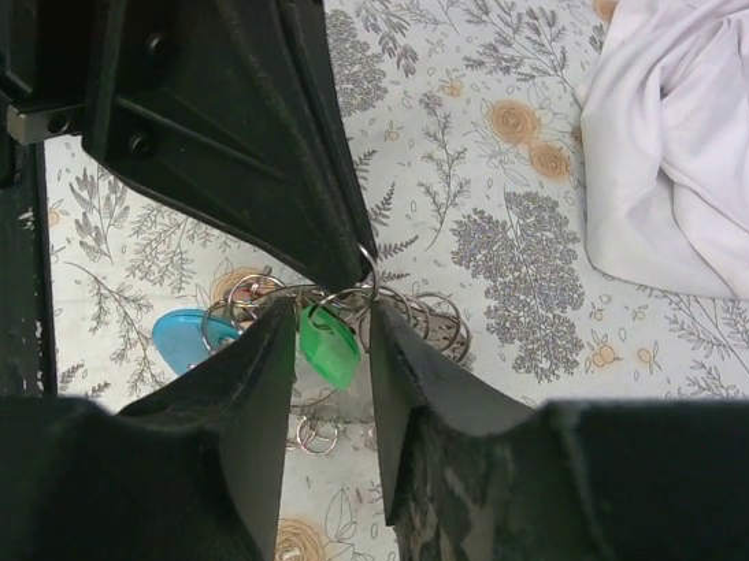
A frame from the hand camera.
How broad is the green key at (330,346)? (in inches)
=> 0.6
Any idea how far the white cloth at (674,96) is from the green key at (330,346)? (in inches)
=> 12.8
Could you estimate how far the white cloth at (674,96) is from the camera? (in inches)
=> 13.9
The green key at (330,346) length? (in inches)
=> 1.0
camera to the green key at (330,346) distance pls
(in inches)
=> 6.5
